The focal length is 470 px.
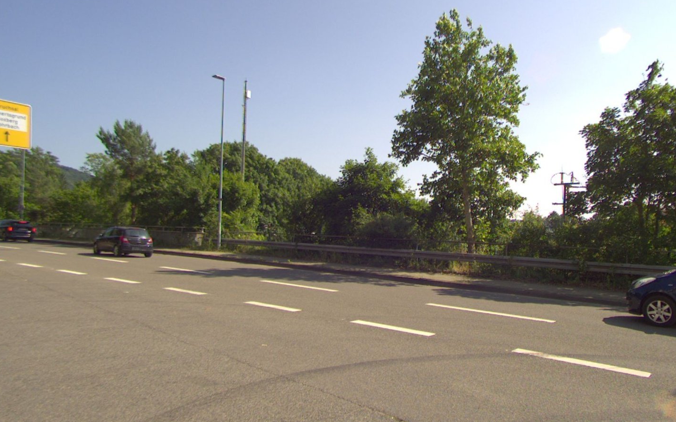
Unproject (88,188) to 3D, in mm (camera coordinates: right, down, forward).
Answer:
(-22844, -1961, 45495)

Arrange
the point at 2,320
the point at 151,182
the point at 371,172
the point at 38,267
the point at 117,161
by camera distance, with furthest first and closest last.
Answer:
the point at 117,161 > the point at 151,182 > the point at 371,172 > the point at 38,267 > the point at 2,320

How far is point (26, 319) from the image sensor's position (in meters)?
7.31

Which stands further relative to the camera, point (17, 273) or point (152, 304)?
point (17, 273)

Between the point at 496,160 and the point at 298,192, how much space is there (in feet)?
36.7

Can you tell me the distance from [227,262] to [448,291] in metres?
12.4

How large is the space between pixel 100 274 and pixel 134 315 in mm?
7731

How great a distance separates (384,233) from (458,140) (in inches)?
226

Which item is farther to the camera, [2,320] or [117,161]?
[117,161]

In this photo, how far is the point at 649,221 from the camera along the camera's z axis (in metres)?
15.8

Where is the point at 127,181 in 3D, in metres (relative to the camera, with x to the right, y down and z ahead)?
(-17.73, -2.38, 41.70)

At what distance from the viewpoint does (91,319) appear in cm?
744

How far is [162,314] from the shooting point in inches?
318

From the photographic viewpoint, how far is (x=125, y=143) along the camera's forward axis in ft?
125

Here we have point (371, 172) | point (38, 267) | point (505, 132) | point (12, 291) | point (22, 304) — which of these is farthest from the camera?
point (371, 172)

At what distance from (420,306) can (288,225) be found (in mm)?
17203

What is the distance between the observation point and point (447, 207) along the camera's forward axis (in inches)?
900

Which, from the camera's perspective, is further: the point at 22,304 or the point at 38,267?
the point at 38,267

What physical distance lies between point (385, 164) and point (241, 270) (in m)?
9.40

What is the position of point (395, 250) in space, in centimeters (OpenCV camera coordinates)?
(252, 164, 2032)

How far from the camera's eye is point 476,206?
22.4 metres

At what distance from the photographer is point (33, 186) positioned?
48791mm

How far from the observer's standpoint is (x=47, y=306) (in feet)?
27.7
